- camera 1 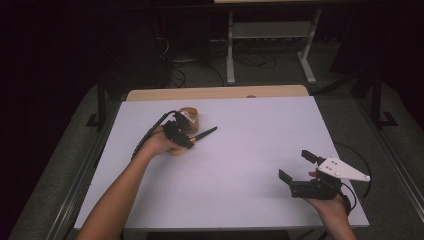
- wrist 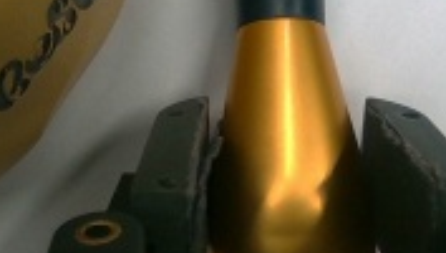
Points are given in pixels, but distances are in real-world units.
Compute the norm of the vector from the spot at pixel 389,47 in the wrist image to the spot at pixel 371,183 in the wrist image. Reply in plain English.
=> It comes to 0.04 m.
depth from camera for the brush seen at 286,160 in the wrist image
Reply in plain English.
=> 0.08 m from the camera.
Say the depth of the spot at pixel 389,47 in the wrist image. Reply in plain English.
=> 0.12 m or so.
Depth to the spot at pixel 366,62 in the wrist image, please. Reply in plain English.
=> Maybe 0.12 m.
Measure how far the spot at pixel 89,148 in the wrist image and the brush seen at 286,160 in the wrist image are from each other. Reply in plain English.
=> Somewhere around 0.05 m.
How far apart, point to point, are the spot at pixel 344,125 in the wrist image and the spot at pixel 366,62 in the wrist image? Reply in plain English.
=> I get 0.03 m.
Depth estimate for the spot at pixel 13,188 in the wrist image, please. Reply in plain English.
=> About 0.11 m.
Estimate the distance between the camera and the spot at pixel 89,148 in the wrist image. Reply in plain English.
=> Estimated at 0.11 m.
